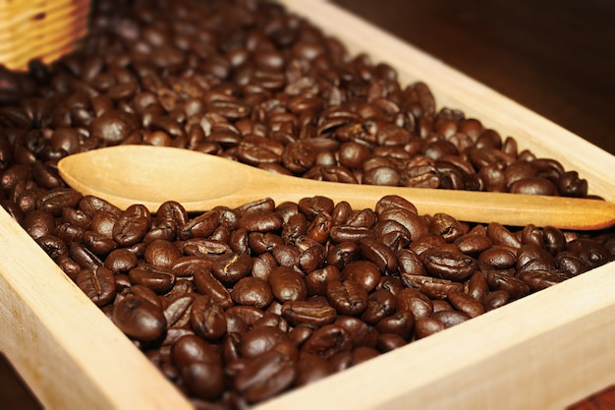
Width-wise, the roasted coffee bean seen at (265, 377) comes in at 0.8 cm.
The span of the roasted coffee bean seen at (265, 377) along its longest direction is 1.1 cm.
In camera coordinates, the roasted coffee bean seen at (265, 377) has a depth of 21.1 cm.
